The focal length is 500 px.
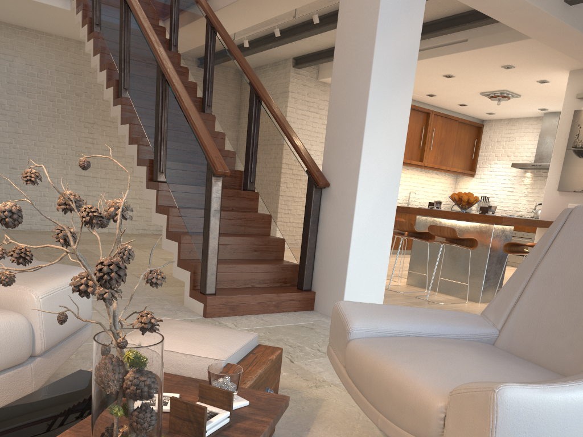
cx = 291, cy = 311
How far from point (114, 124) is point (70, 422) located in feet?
25.9

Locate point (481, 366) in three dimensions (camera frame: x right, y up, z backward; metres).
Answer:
(0.63, -0.18, -1.65)

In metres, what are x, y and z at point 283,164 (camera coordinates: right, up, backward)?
(-0.07, 1.28, -4.31)

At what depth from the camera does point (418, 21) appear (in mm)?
3628

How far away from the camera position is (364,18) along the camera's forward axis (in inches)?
139

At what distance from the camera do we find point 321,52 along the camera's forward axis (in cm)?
738

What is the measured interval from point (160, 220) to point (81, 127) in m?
4.71

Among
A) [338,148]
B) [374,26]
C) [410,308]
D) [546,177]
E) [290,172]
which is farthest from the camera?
[546,177]

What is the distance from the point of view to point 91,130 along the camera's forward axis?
7864 millimetres

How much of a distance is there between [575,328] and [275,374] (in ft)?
3.53

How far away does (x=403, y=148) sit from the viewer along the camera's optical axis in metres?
3.84

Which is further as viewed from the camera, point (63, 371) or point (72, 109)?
point (72, 109)

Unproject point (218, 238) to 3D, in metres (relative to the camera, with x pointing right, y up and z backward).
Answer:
(-0.52, 0.52, -3.55)

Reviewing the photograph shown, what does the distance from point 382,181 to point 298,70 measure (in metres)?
5.13

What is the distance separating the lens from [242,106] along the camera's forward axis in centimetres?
479

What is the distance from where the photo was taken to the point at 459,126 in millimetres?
10005

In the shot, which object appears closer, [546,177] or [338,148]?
[338,148]

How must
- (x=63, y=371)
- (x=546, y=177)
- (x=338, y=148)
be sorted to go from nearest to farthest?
(x=63, y=371)
(x=338, y=148)
(x=546, y=177)

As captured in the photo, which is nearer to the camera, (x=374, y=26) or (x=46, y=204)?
(x=374, y=26)

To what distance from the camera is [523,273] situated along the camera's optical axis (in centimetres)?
202

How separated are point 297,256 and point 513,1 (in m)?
2.92

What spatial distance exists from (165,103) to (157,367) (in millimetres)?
3778

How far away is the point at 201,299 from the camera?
3.62 metres
